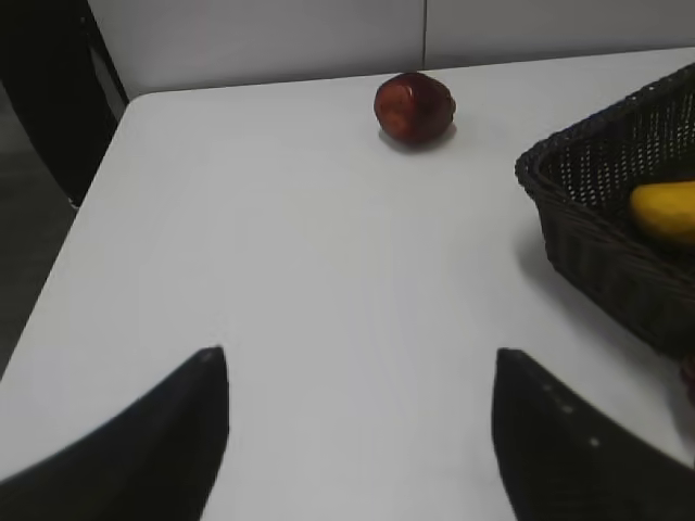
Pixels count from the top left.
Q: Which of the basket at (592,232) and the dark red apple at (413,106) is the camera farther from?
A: the dark red apple
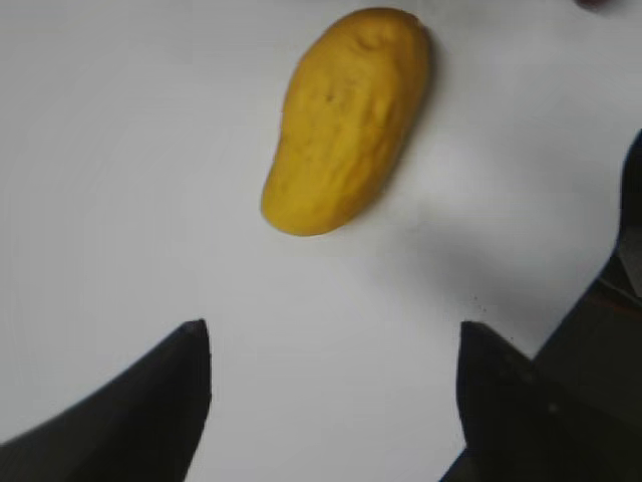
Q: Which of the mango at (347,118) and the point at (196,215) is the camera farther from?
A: the point at (196,215)
